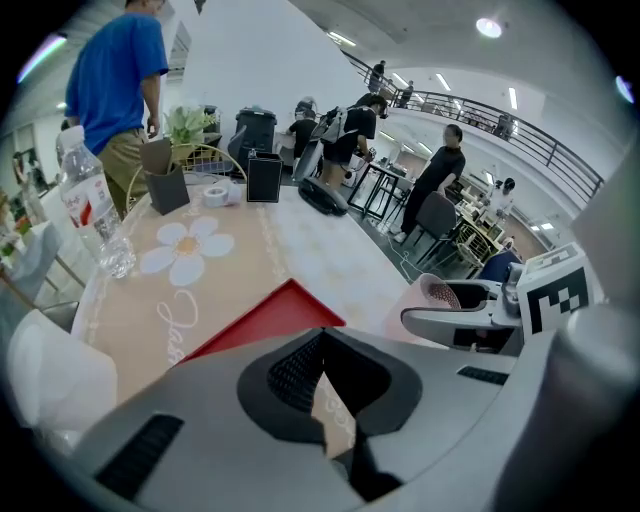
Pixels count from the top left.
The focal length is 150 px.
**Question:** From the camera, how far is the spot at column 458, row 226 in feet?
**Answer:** 5.2 feet.

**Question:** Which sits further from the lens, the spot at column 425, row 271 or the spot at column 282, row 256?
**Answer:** The spot at column 425, row 271.

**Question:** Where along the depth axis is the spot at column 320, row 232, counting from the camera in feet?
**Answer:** 1.2 feet.

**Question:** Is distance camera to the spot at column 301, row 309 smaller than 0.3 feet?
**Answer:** No.

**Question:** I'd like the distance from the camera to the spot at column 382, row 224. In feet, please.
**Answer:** 7.2 feet.

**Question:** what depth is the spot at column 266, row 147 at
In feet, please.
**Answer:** 6.3 feet.

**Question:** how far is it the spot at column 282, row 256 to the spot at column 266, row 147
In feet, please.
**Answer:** 8.0 feet.

